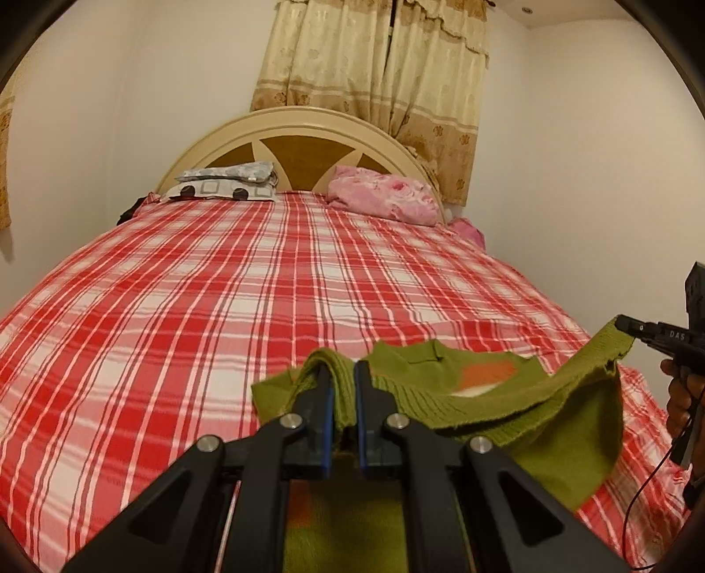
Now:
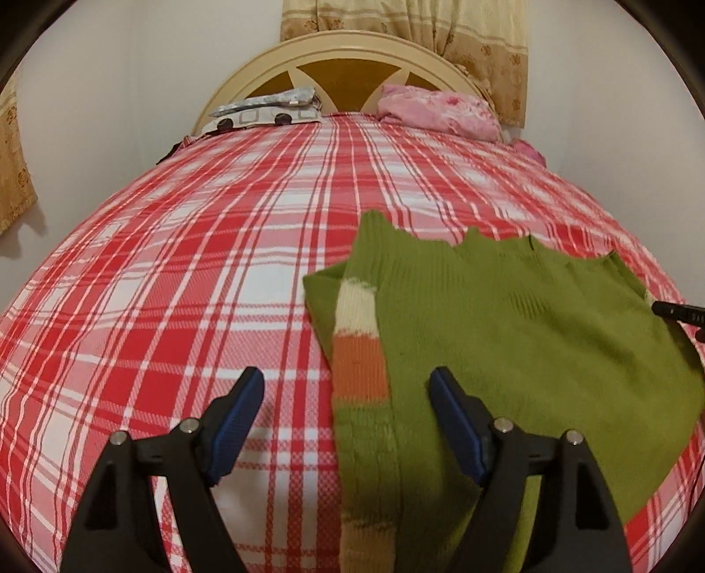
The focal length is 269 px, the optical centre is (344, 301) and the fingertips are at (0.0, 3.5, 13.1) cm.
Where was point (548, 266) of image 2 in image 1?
[441, 368]
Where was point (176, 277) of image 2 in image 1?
[156, 369]
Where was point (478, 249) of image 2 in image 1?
[382, 359]
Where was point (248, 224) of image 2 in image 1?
[209, 328]
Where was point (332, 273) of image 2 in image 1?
[271, 382]
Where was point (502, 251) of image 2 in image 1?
[403, 360]
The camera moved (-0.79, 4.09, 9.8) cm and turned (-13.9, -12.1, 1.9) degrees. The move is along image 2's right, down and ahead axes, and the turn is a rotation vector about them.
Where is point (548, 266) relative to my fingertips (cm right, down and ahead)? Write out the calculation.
Same point in image 1: (441, 368)
Lens distortion: too large to triangulate
Depth by eye: about 21.6 cm
Right of the camera: about 20.9 cm
Down from the camera: about -3.6 cm
Offset = (right, down, depth) - fingertips = (20.9, -3.6, 21.6) - (0.0, 3.5, 13.1) = (20.9, -7.1, 8.5) cm
Between the fingers? no
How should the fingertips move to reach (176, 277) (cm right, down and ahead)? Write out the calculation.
Same point in image 1: (156, 369)
Lens distortion: too large to triangulate
Depth by eye: about 21.9 cm
Right of the camera: about -15.9 cm
Down from the camera: about -2.3 cm
Offset = (right, down, depth) - fingertips = (-15.9, -2.3, 21.9) - (0.0, 3.5, 13.1) = (-15.9, -5.8, 8.8) cm
Between the fingers? no
